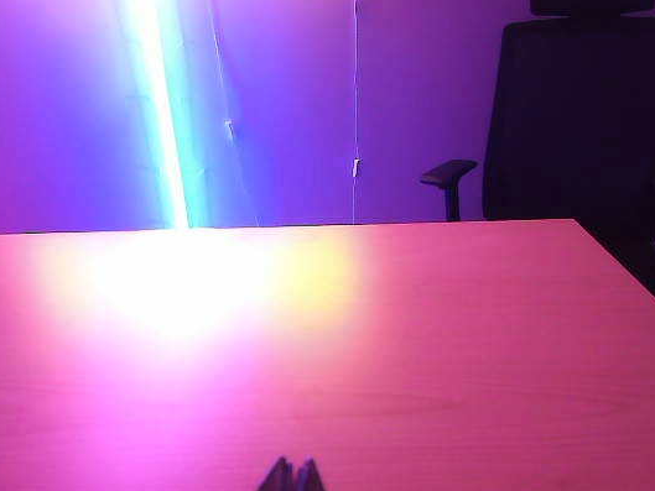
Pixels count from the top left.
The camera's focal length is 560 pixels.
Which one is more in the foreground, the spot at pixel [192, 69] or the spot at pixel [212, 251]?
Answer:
the spot at pixel [212, 251]
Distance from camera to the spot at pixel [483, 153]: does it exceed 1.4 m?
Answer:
yes
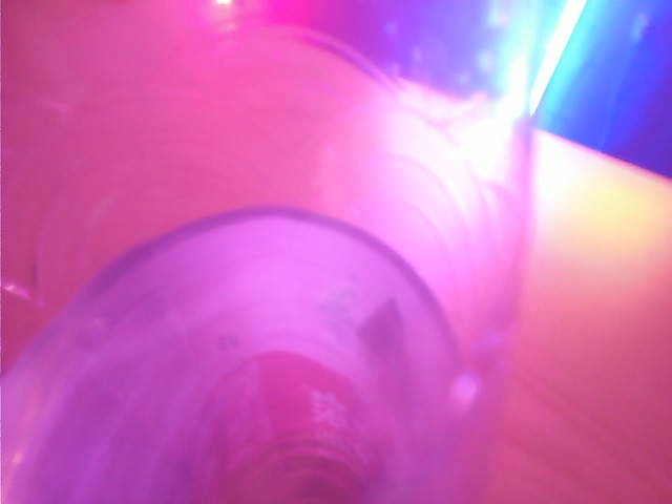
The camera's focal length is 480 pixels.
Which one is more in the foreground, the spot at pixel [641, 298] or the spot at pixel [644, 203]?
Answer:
the spot at pixel [641, 298]
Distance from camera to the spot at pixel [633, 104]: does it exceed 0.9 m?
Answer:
yes
